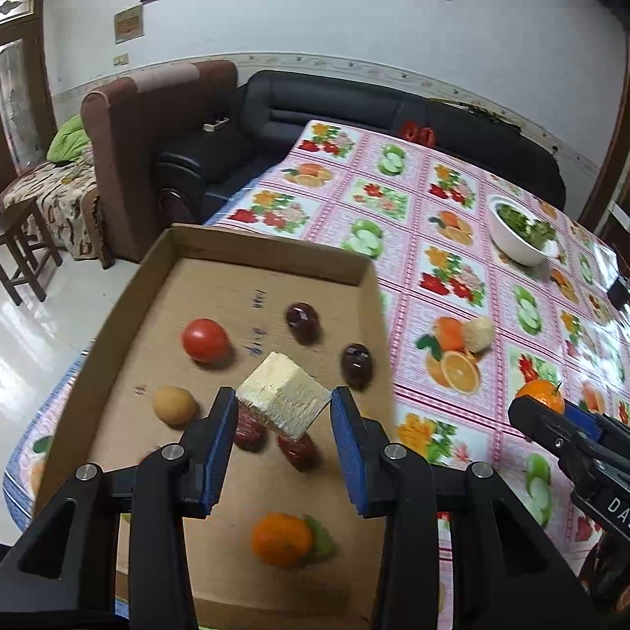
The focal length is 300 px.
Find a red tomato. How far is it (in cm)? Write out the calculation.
Pixel: (205, 340)
Edges: (192, 321), (219, 362)
Size in pixels = √((219 - 192)² + (362 - 321)²) = 49 px
Actual size ≈ 3.6 cm
Depth = focal length × actual size / size in pixels = 300 × 3.6 / 49 = 22.0 cm
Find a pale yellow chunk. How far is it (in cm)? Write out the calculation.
Pixel: (284, 393)
Edges: (252, 373), (313, 422)
Size in pixels = √((313 - 252)² + (422 - 373)²) = 78 px
Actual size ≈ 3.0 cm
Depth = focal length × actual size / size in pixels = 300 × 3.0 / 78 = 11.5 cm
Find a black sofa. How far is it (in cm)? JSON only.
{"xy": [347, 112], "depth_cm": 119.5}
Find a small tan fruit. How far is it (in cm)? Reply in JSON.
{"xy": [175, 406], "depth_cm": 17.8}
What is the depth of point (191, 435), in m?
0.084
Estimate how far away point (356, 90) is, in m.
1.153
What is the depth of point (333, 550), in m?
0.145
